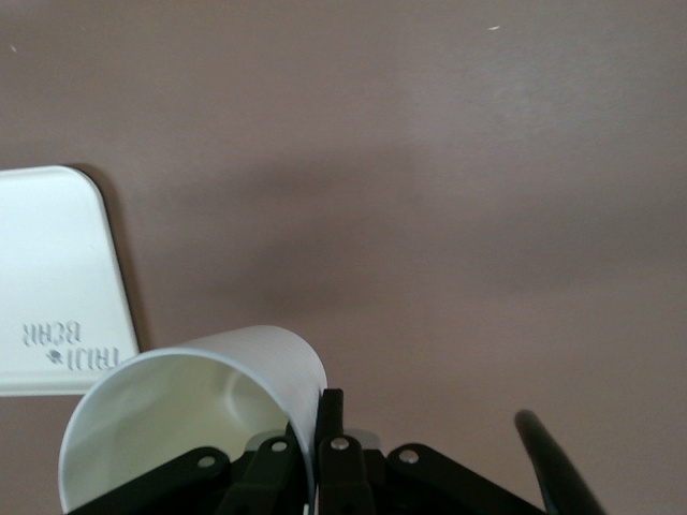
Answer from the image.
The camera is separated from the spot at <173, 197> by 36cm.
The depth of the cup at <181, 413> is 17cm.
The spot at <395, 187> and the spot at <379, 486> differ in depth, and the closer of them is the spot at <379, 486>.
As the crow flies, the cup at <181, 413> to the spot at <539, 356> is 30cm.
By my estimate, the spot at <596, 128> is 31cm from the camera.
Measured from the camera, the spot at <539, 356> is 36cm away.
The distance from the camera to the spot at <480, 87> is 31cm.
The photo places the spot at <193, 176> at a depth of 35cm.
